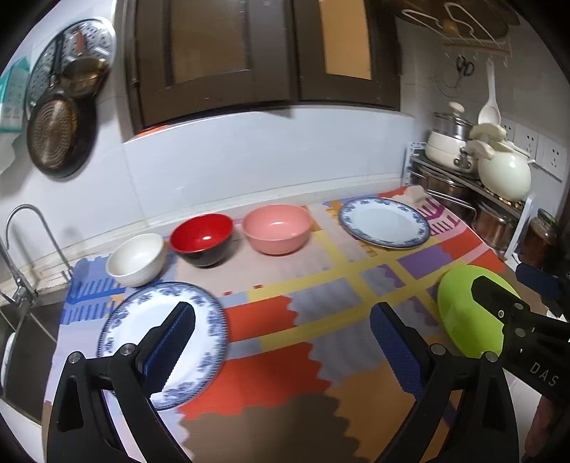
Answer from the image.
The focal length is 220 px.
A straight line from point (151, 383) to the white bowl located at (137, 258) would be 0.41 m long.
The camera's distance to the pink bowl located at (277, 228) comes out to 0.43 m.
Checking the red-and-black bowl located at (201, 239) against the patterned mat located at (303, 306), the one with less depth is the patterned mat.
